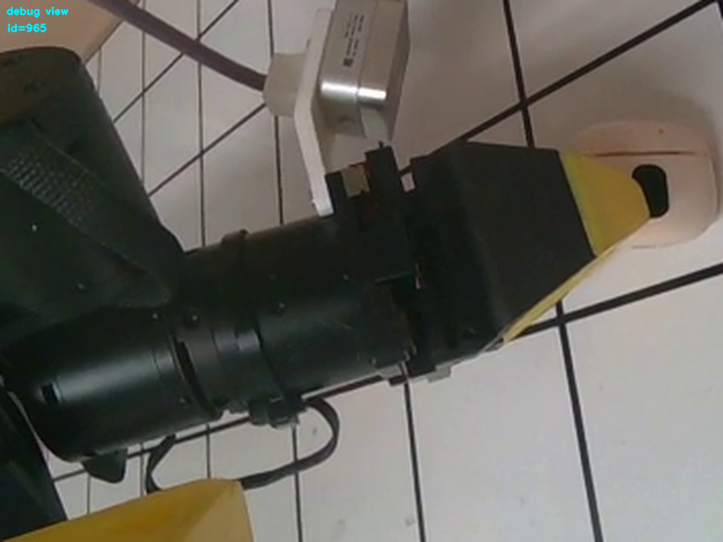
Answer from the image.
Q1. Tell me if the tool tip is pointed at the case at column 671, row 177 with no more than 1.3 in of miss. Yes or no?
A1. no

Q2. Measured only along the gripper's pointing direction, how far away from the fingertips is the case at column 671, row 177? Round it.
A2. 7 in in the pointing direction.

